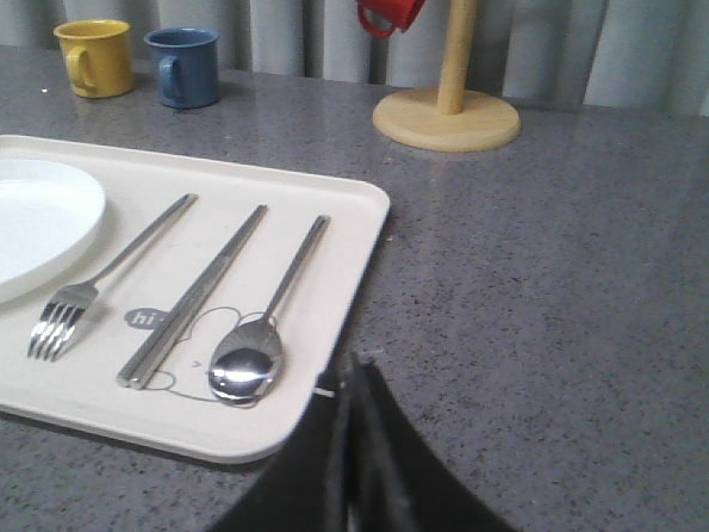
<question>Estimate the camera's range to the point at <132, 109>. Give it in mm. Roughly is fine.</question>
<answer>Estimated at 620 mm.</answer>
<question>What's the depth to the point at <385, 399>? Give it in mm. Roughly is fine.</question>
<answer>The depth is 99 mm.</answer>
<question>what depth is the point at <271, 433> at
Give it in mm. Roughly is fine.</question>
<answer>Maybe 280 mm.</answer>
<question>For this photo, is the point at <466, 1> or the point at <11, 527> closer to the camera?</question>
<answer>The point at <11, 527>, I think.</answer>
<question>i need the depth for the point at <452, 147>
Give it in mm. Roughly is fine.</question>
<answer>Somewhere near 552 mm.</answer>
<question>I want to know how far the point at <440, 97> is from the camera. Give it in mm. Roughly is fine.</question>
<answer>601 mm, roughly.</answer>
<question>Not the pixel distance, the real one: how far is the point at <440, 97> from the point at <452, 147>? Give it in mm. Roughly is fine.</question>
<answer>It's about 78 mm.</answer>
